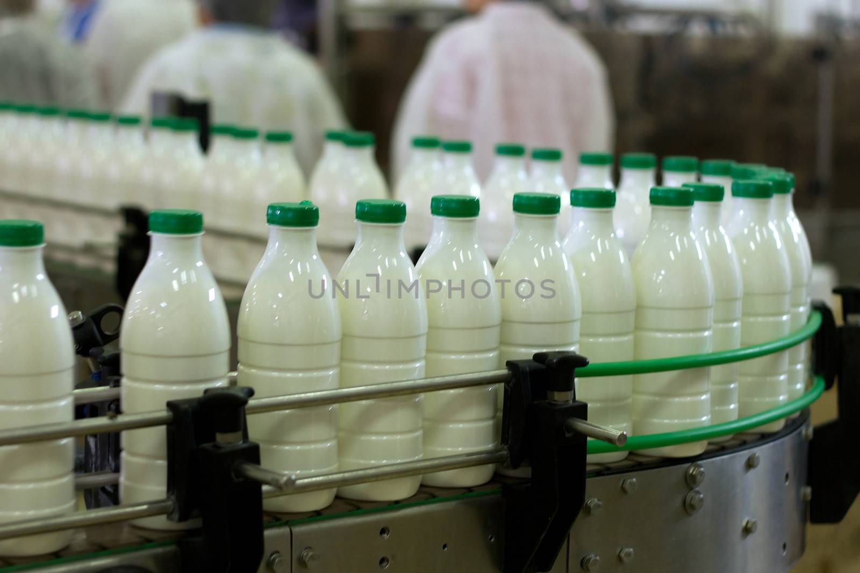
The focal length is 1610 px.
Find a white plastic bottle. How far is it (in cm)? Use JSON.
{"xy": [169, 349], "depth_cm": 124.9}
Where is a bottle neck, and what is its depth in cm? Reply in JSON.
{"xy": [292, 241], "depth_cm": 131.7}
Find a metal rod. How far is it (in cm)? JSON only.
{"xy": [378, 391], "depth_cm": 128.0}
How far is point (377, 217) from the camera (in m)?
1.346
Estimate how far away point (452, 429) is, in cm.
138.9
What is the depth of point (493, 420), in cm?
140.7
